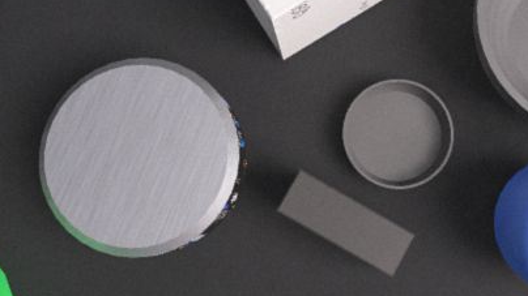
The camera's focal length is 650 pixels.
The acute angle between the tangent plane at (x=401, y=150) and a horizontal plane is 0°.
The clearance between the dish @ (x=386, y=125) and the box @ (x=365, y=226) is 0.5 in.
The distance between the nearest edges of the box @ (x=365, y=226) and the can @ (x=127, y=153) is 0.8 in.
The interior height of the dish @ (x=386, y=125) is 0.4 in.
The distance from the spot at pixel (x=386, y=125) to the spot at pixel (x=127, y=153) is 4.6 in.
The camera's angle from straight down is 8°.
